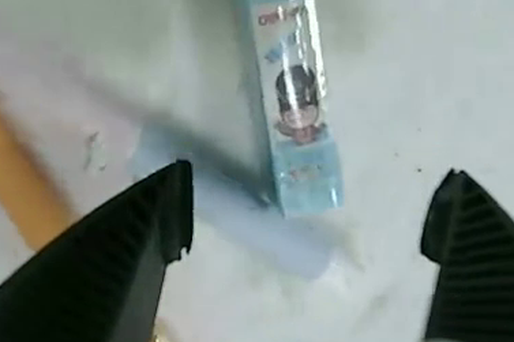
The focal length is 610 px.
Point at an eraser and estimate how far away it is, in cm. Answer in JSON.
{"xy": [278, 3], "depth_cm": 13.9}
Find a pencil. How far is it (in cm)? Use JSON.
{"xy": [30, 199], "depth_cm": 14.9}
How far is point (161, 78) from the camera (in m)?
0.146
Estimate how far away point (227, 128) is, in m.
0.151
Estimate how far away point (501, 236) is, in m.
0.100
